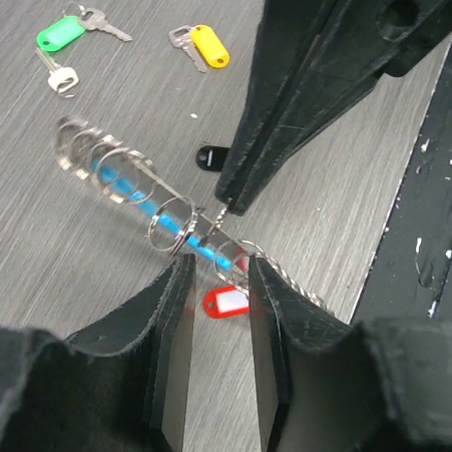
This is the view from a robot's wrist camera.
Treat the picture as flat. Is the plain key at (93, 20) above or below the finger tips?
above
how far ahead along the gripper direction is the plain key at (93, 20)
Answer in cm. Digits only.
28.8
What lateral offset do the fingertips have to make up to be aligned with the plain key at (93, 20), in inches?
left 4.7
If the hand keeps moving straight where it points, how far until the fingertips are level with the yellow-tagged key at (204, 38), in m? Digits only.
0.274
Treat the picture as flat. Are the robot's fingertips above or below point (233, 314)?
above
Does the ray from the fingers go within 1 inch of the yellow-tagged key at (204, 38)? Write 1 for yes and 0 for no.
0
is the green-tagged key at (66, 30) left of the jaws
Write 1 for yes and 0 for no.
1
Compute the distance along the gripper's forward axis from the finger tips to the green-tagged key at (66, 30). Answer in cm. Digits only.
27.2
